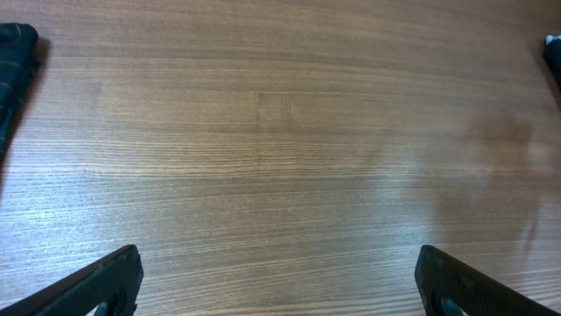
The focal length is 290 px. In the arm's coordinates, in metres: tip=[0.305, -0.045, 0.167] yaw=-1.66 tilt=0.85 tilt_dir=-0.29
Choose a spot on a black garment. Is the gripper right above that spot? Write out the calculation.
Black garment: pixel (18, 34)
Where the gripper would land: (236, 266)
Error right in the picture ≈ -0.219 m
Error up in the picture ≈ 0.202 m
Picture right, in the arm's axes = (cos(yaw), sin(yaw)) = (cos(-1.66), sin(-1.66)) = (-0.089, -0.996)
Picture up, in the arm's axes = (-sin(yaw), cos(yaw)) = (0.996, -0.089)
Move = error right × picture right + error up × picture up = -0.219 × (-0.089, -0.996) + 0.202 × (0.996, -0.089) = (0.221, 0.200) m
New position = tip + move = (0.305, -0.045) + (0.221, 0.200) = (0.526, 0.155) m
Distance to move = √(0.221² + 0.200²) = 0.298 m
Lined up (within 0.02 m)? 0.298 ≥ 0.02, so no
